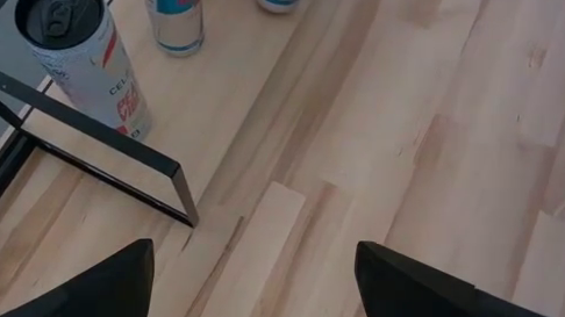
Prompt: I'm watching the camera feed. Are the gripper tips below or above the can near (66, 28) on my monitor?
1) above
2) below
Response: 2

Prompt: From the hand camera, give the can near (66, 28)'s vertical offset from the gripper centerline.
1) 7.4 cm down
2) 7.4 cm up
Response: 2

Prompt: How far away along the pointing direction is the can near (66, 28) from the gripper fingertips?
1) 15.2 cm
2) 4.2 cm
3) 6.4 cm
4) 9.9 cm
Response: 1

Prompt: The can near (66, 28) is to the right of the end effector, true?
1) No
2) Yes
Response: 1

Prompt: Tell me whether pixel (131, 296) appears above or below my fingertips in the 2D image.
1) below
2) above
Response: 1

